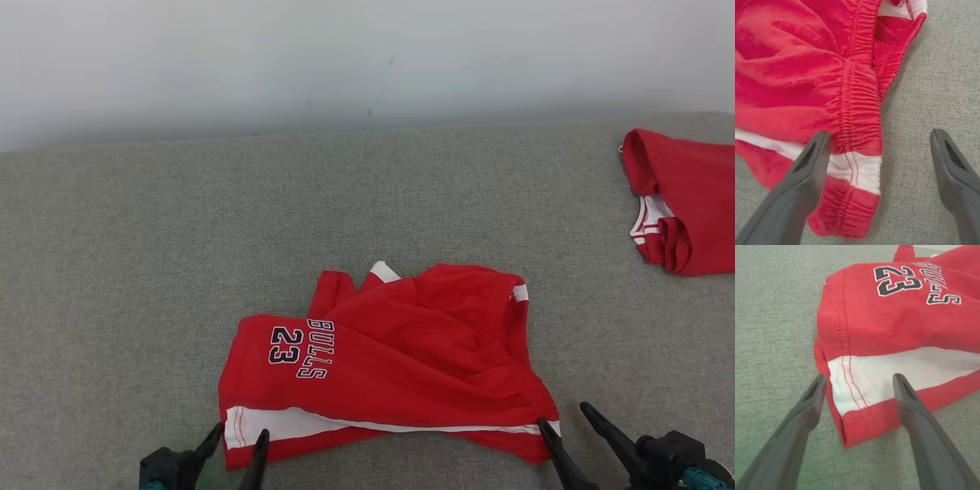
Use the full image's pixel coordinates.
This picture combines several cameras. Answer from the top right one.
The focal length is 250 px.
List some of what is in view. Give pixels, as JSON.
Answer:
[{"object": "garment", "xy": [766, 56]}]

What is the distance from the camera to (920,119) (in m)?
0.151

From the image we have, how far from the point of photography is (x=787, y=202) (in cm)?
7.6

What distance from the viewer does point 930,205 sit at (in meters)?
0.120

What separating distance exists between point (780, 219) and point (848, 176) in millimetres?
47

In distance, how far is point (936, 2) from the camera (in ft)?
0.762

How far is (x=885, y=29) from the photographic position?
0.191 m

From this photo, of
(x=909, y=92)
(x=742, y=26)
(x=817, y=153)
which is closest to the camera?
(x=817, y=153)

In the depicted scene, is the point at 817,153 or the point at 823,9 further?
the point at 823,9

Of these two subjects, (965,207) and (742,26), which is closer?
(965,207)

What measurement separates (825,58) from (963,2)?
166 mm

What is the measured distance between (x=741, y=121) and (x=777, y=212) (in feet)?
0.277

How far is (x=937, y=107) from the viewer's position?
153mm

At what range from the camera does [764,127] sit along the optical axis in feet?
0.443

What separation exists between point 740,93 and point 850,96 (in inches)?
2.93

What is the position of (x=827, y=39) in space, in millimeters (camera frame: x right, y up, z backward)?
(-20, 58, -178)

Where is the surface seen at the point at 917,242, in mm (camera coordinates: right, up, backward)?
(28, -56, -112)

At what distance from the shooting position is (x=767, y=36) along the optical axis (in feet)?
0.540
